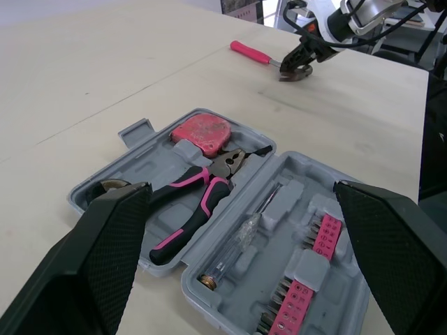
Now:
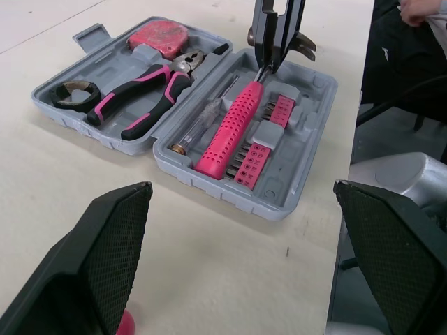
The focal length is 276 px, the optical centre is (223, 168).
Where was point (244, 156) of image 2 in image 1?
[282, 297]
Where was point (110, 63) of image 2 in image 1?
[150, 157]
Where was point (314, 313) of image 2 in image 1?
out of view
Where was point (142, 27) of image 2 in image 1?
[186, 120]
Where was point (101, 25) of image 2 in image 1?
[147, 120]
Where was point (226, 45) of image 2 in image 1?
[269, 147]
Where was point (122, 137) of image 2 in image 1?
[150, 258]
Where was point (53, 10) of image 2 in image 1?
[107, 92]
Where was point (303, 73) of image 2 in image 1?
hidden
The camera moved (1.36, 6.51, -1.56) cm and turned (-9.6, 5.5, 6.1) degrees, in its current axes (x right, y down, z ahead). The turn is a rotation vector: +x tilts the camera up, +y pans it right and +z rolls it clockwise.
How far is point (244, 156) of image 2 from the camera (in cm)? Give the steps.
Match in image 1: (282, 297)
Lens distortion: small
Without the rotation = (282, 297) rotated by (9.6, -5.5, -6.1) degrees = (262, 238)
Disparity in y = 238 − 156 = 82 px
Pixels from centre = 238 − 168 = 70 px
Depth = (focal length × move down − pixels from centre × move ahead) ÷ disparity = (276 × 6.51 − 70 × (-1.56)) ÷ 82 = (1796.76 − (-109.2)) ÷ 82 = 1905.96 ÷ 82 = 23.2 cm
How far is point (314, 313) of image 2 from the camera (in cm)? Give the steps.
Match in image 1: out of view, so can't triangulate
Estimated depth ≈ 17.6 cm
